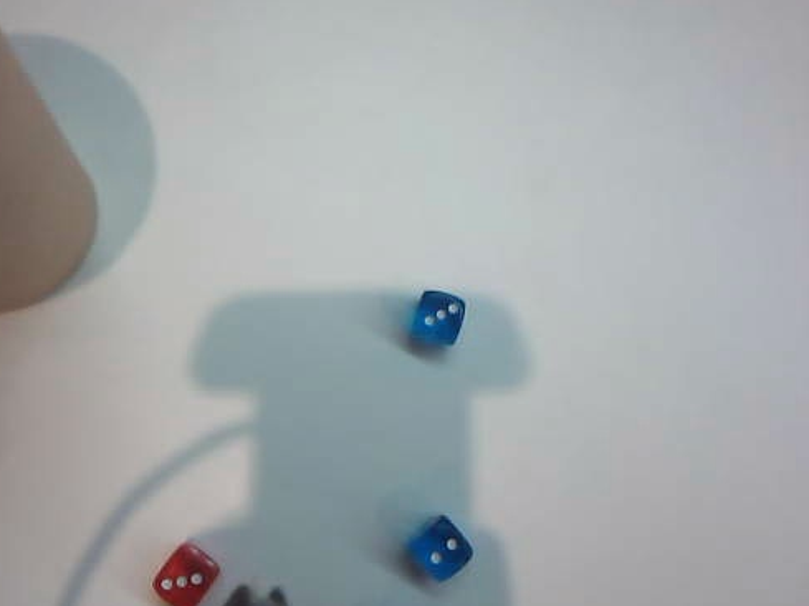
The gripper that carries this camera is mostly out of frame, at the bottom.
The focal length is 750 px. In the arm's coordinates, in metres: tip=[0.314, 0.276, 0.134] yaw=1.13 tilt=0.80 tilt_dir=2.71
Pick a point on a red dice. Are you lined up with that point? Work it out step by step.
Red dice: at (189, 572)
Going straight down, the gripper lands at: (301, 537)
Offset right in the image: about -0.027 m
Offset up in the image: about -0.007 m
Image right, in the arm's axes = (cos(yaw), sin(yaw)) = (cos(1.13), sin(1.13)) = (0.427, 0.904)
Image up, in the arm's axes = (-sin(yaw), cos(yaw)) = (-0.904, 0.427)
Move = offset right * image right + offset up * image up = -0.027 * (0.427, 0.904) + (-0.007) * (-0.904, 0.427) = (-0.005, -0.027) m
Target = tip + move = (0.314, 0.276) + (-0.005, -0.027) = (0.309, 0.249) m
Length of the move = sqrt((-0.005)^2 + (-0.027)^2) = 0.027 m
Lined up (within 0.02 m)? 0.027 >= 0.02, so no
